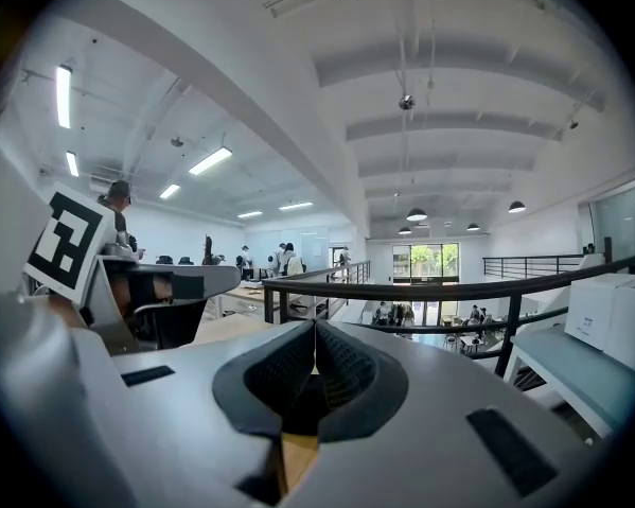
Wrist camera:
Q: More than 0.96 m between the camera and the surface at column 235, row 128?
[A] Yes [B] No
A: [A]
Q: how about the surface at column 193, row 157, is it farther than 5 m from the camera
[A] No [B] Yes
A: [A]
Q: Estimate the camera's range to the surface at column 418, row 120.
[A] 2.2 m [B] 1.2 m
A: [A]
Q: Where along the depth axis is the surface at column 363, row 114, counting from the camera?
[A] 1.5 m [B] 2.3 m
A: [B]
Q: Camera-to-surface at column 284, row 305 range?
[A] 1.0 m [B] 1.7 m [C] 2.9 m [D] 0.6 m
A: [A]
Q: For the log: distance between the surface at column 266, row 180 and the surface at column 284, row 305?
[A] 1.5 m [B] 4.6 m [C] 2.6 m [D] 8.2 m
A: [B]
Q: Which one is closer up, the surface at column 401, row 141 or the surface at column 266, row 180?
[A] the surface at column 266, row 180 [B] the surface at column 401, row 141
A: [B]
